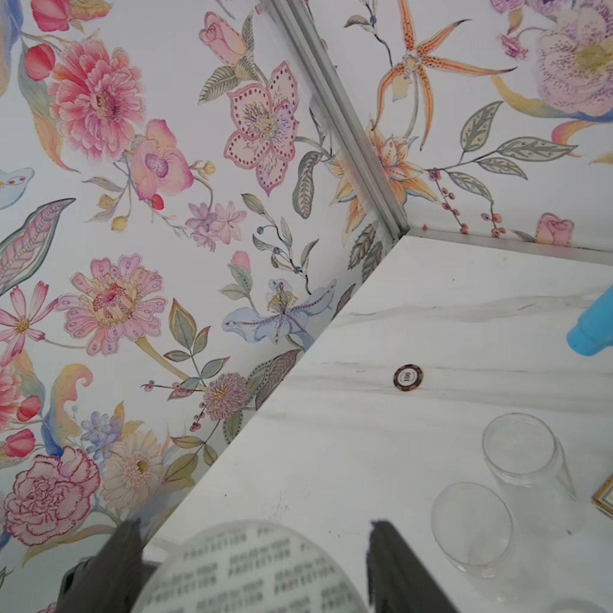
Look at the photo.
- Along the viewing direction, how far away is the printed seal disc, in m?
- around 0.078 meters
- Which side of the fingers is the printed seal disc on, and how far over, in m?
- left by 0.002 meters
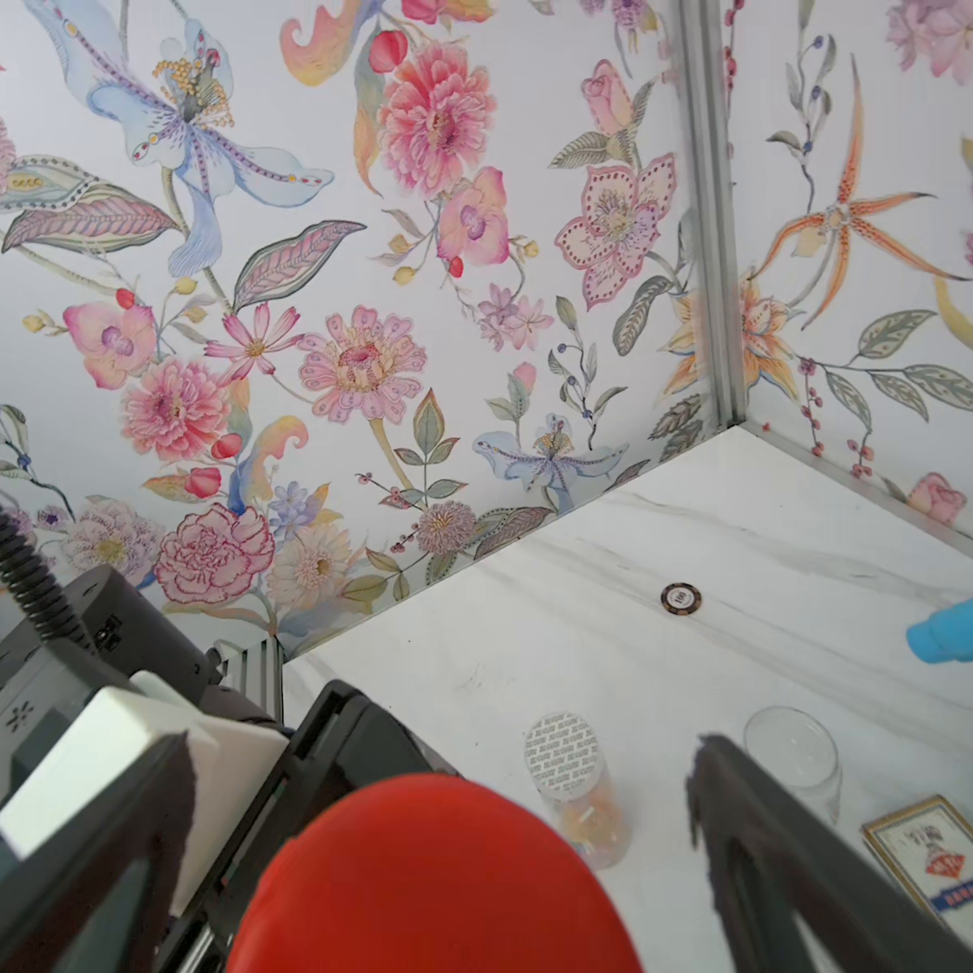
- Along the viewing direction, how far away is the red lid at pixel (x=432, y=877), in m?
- around 0.080 meters
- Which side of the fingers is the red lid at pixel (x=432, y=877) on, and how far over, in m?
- left by 0.002 meters
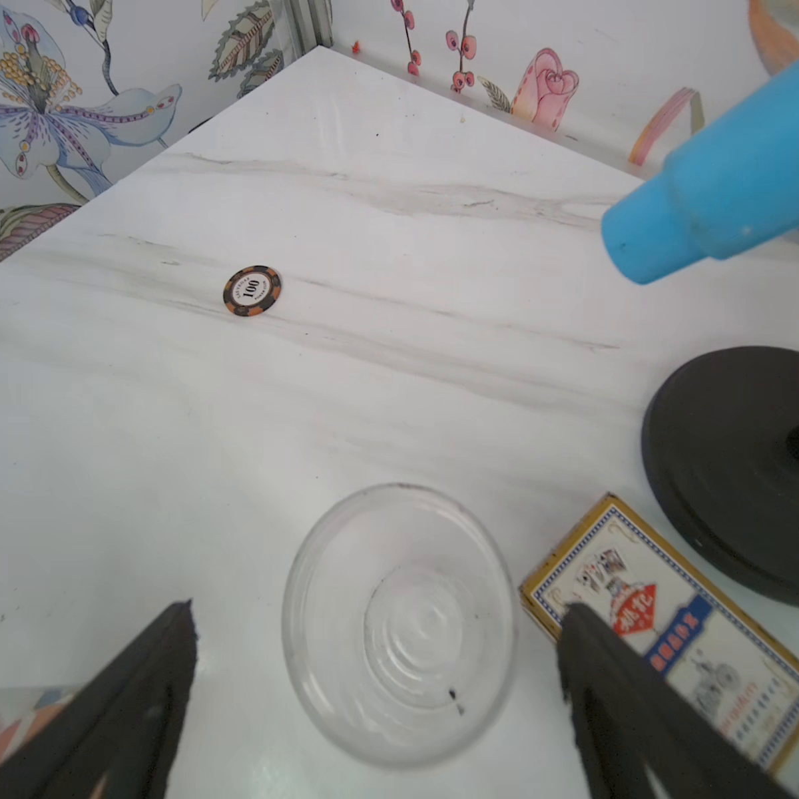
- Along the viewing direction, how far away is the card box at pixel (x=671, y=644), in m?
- around 0.166 meters
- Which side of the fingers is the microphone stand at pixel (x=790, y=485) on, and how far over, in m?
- right by 0.172 meters
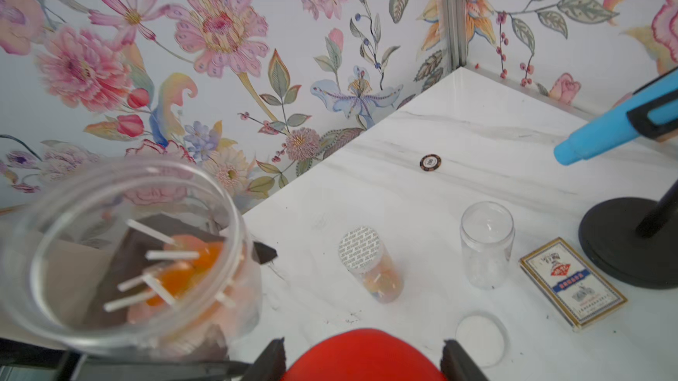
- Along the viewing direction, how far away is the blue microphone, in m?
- around 0.236 meters
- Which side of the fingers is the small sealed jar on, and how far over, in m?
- right by 0.008 meters
